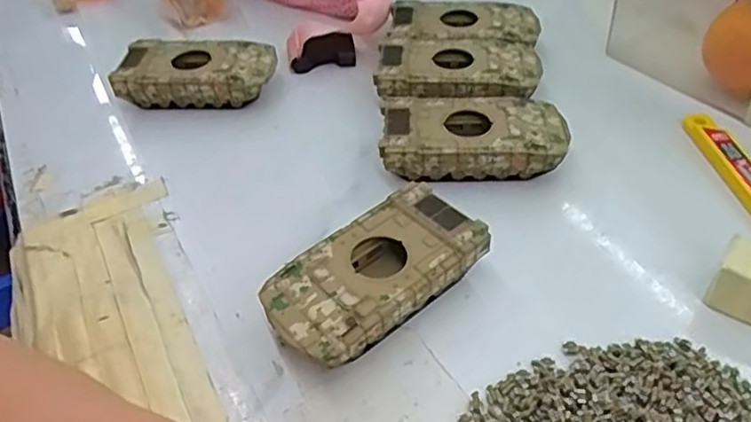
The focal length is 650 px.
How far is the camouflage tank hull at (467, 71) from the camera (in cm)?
39.5
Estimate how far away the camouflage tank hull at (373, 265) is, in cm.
28.5
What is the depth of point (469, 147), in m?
0.338
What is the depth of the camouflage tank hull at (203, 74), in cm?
41.1
